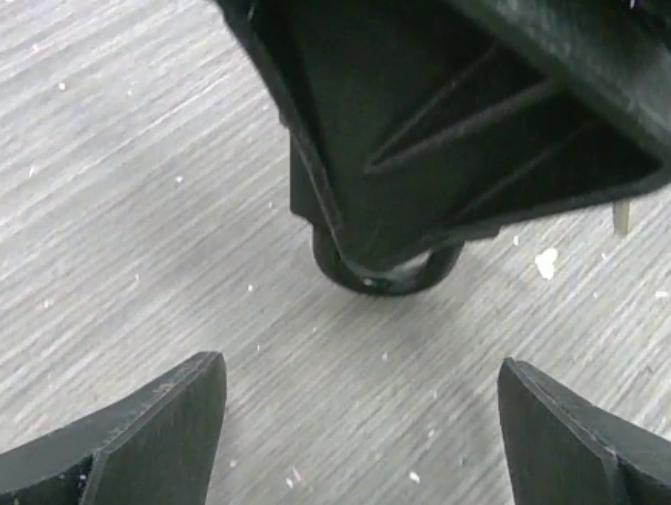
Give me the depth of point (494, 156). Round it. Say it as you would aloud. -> ten centimetres
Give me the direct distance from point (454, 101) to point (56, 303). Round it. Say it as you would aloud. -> fifteen centimetres
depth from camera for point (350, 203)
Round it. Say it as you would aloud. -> twelve centimetres
